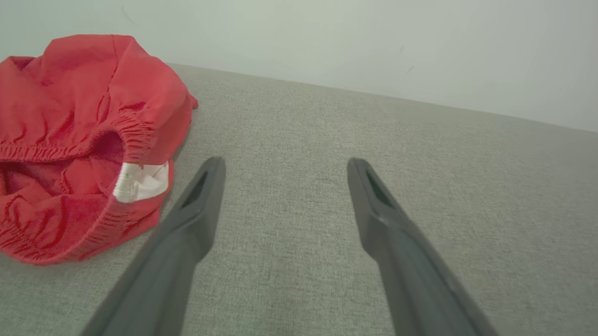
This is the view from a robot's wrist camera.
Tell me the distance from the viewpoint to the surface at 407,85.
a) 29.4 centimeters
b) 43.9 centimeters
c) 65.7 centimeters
c)
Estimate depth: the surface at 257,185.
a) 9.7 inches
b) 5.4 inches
a)
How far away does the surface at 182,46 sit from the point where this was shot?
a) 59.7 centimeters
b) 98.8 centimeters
a)
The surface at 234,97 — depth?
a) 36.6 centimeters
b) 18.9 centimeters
a)
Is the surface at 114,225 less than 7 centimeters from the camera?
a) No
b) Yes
a)
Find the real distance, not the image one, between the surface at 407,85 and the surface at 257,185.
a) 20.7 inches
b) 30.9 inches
a)
